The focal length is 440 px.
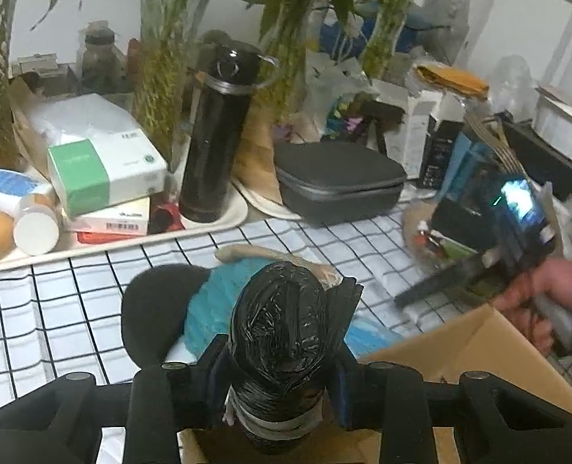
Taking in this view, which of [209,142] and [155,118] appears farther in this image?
[155,118]

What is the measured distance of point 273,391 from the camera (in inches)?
4.79

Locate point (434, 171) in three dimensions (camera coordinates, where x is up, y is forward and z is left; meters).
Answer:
(0.119, 0.818, -0.292)

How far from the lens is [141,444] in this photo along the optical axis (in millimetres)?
68

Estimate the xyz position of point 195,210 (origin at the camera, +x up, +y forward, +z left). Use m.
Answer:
(0.029, 0.578, 0.122)

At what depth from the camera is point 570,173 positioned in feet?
2.359

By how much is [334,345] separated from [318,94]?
75.6 cm

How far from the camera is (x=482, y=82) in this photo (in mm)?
962

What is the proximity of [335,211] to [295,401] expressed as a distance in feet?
1.690

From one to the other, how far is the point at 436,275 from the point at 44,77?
0.815m

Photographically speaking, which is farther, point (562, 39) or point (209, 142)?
point (562, 39)

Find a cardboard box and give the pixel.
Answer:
(488, 360)

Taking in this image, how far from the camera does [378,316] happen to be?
52.9 centimetres

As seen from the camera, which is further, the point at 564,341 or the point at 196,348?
the point at 196,348

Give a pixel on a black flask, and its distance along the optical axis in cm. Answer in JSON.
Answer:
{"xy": [219, 130], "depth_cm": 51.4}

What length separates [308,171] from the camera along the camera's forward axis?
622 millimetres

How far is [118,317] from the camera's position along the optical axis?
42.2 centimetres

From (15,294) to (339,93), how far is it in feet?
2.111

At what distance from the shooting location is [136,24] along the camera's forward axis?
94.6 cm
